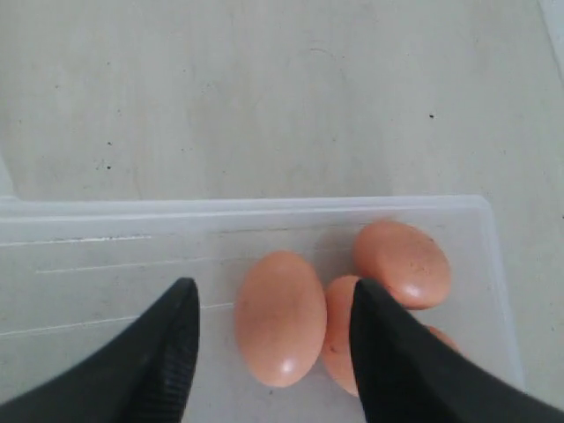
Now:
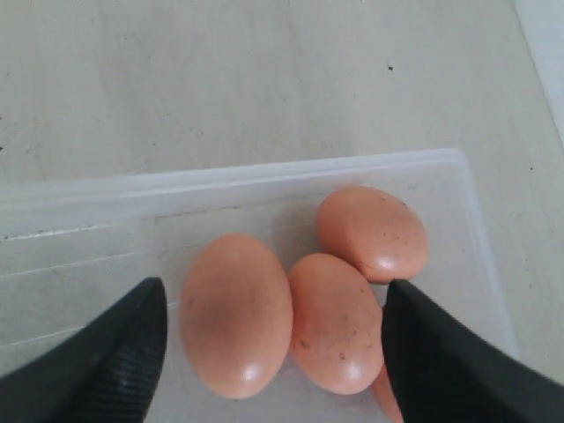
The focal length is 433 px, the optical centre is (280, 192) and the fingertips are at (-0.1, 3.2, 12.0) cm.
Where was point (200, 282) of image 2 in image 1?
[254, 287]
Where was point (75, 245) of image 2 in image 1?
[158, 248]
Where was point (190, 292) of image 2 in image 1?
[245, 295]
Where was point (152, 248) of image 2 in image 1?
[217, 256]
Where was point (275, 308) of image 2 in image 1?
[311, 315]
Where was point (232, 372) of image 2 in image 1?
[272, 364]
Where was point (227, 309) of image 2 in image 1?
[273, 312]
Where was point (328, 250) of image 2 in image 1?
[361, 273]
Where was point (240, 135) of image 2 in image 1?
[293, 168]
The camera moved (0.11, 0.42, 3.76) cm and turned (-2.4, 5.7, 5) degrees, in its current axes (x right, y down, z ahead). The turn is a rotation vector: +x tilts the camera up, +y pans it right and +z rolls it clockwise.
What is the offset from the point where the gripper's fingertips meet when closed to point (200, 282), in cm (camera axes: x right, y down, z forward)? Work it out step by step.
In image 1: (254, 287)
Lens distortion: small
Without the rotation = (254, 287) rotated by (2.4, -5.7, -5) degrees = (218, 273)
Disparity in x = 218 - 200 = 18 px
Pixels from centre = 218 - 280 = -62 px
Depth = (focal length * move right - pixels from centre * move ahead) / disparity = (433 * 0.11 - (-62) * 3.76) / 18 = (47.63 - (-233.12)) / 18 = 280.75 / 18 = 15.6 cm
Right of the camera = (x - centre x) * depth / focal length = (200 - 280) * 15.6 / 433 = -2.9 cm
Down from the camera = (y - centre y) * depth / focal length = (282 - 192) * 15.6 / 433 = 3.2 cm
From the fingertips = (right, down, depth) - fingertips = (-2.9, 3.2, 15.6) - (-0.1, 3.2, 12.0) = (-2.8, 0.0, 3.6) cm
Would closing now pinch that exact spot? no
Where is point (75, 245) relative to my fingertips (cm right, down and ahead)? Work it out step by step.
In image 1: (158, 248)
Lens distortion: small
Without the rotation = (158, 248) rotated by (2.4, -5.7, -5) degrees = (116, 244)
Disparity in x = 116 - 75 = 41 px
Pixels from centre = 116 - 280 = -164 px
Depth = (focal length * move right - pixels from centre * move ahead) / disparity = (433 * 0.11 - (-164) * 3.76) / 41 = (47.63 - (-616.64)) / 41 = 664.27 / 41 = 16.2 cm
Right of the camera = (x - centre x) * depth / focal length = (75 - 280) * 16.2 / 433 = -7.7 cm
Down from the camera = (y - centre y) * depth / focal length = (245 - 192) * 16.2 / 433 = 2.0 cm
From the fingertips = (right, down, depth) - fingertips = (-7.7, 2.0, 16.2) - (-0.1, 3.2, 12.0) = (-7.6, -1.2, 4.2) cm
Would closing now pinch that exact spot? no
